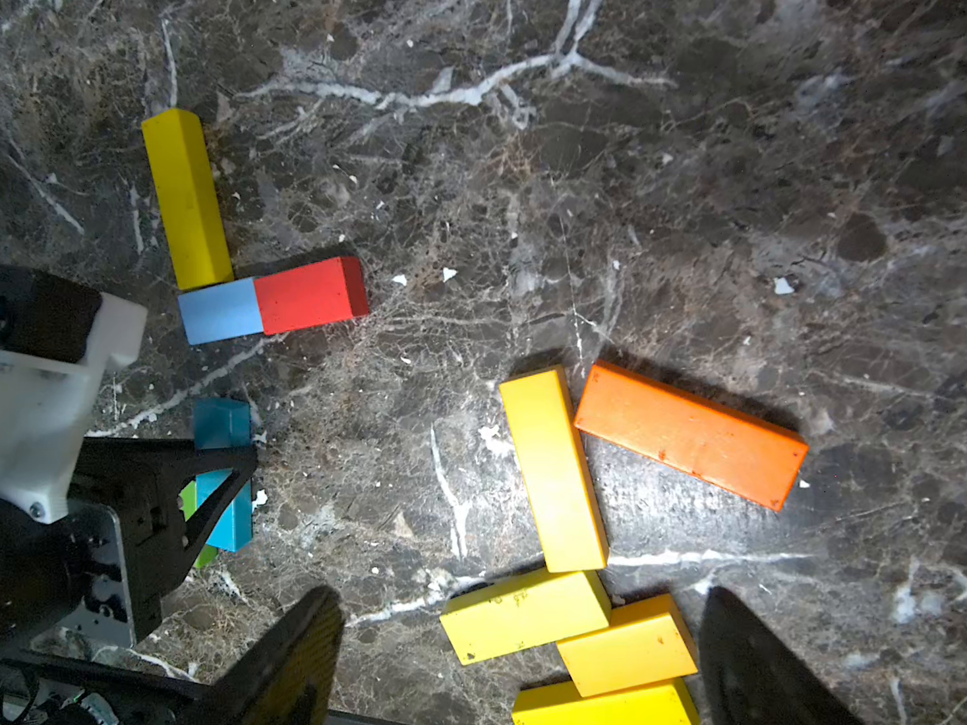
Q1. Give the straight-line distance between the long yellow block located at (185, 197) and the tool tip.
1: 475 mm
2: 833 mm
3: 271 mm
4: 1460 mm
A1. 3

